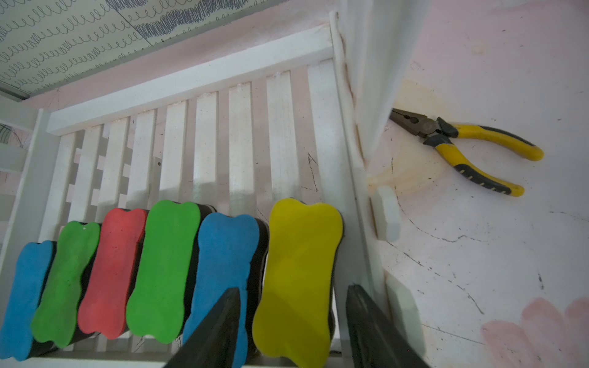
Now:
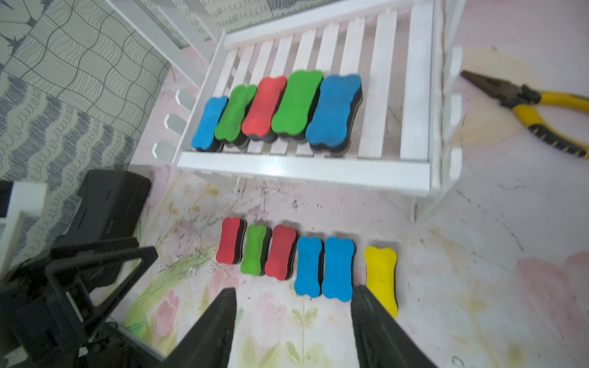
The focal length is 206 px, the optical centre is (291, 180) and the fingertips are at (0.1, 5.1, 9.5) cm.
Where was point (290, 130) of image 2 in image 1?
[158, 334]
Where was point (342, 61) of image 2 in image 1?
[230, 158]
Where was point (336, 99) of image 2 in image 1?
[226, 265]
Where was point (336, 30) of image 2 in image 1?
[213, 104]
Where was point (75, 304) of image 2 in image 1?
out of view
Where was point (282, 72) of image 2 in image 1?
[147, 176]
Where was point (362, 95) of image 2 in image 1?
[266, 235]
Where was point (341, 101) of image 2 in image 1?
[233, 270]
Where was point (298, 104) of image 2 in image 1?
[167, 275]
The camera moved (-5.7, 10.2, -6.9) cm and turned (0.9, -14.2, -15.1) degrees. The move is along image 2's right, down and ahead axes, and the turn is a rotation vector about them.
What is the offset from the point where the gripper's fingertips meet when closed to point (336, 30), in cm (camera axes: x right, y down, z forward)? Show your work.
Match in image 1: (213, 104)
Lens distortion: small, but non-square pixels can throw off triangulation
Depth ≈ 24.4 cm
Right of the camera ≈ 5.3 cm
Down from the camera ≈ -16.5 cm
Offset = (right, down, depth) - fingertips = (5.3, -16.5, 24.4) - (0.1, 5.1, 9.5) = (5.2, -21.6, 14.9) cm
Would closing now pinch that exact spot? no
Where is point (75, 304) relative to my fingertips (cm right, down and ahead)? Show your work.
Match in image 1: out of view, so can't triangulate
Depth ≈ 17.2 cm
Right of the camera ≈ -18.1 cm
Down from the camera ≈ 9.7 cm
Offset = (right, down, depth) - fingertips = (-18.1, 9.7, 17.2) - (0.1, 5.1, 9.5) = (-18.2, 4.6, 7.7) cm
Would closing now pinch that exact spot? no
